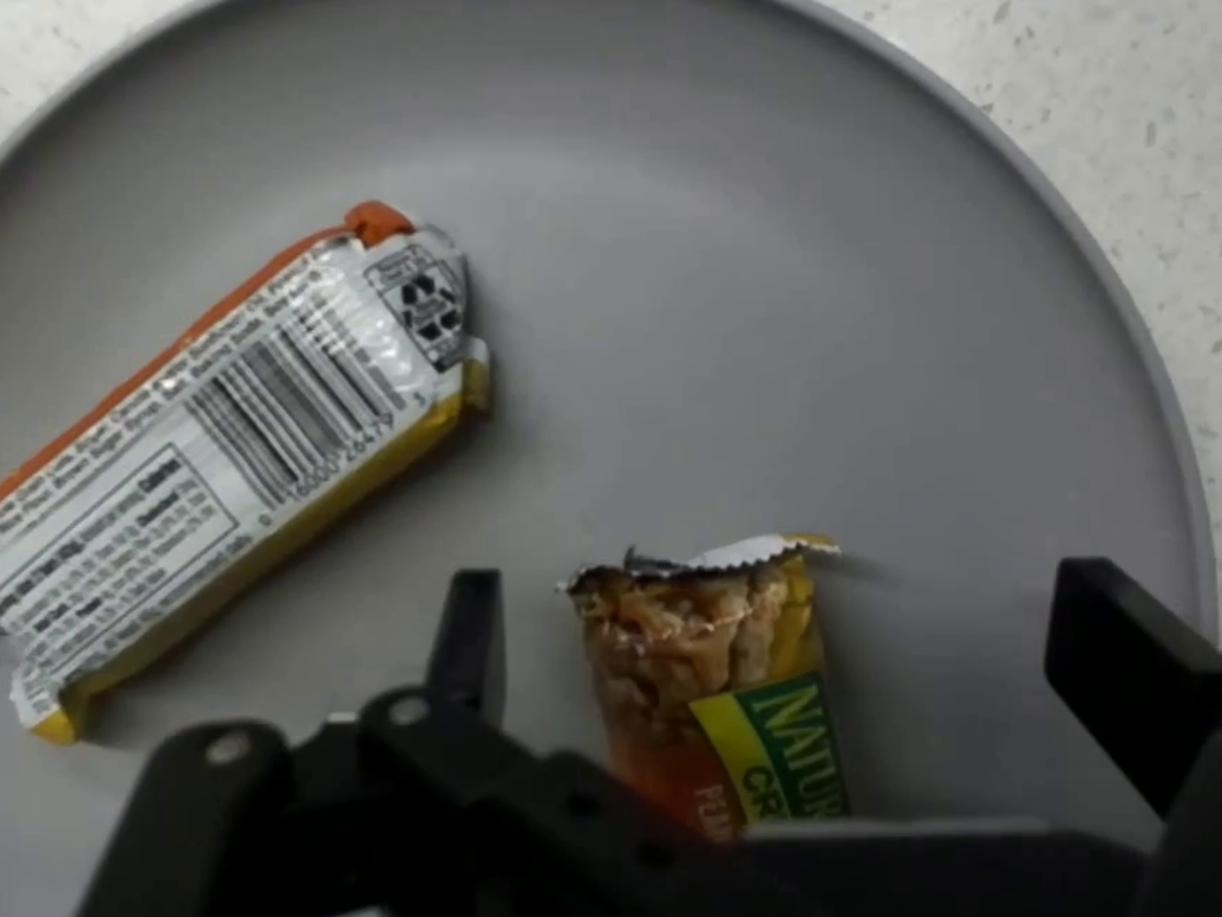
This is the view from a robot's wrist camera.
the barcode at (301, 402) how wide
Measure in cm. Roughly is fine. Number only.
3
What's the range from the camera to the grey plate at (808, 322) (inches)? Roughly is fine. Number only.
8
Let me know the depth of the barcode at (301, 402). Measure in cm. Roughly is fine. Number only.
18
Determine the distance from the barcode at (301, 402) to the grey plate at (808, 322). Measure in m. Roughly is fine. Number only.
0.10
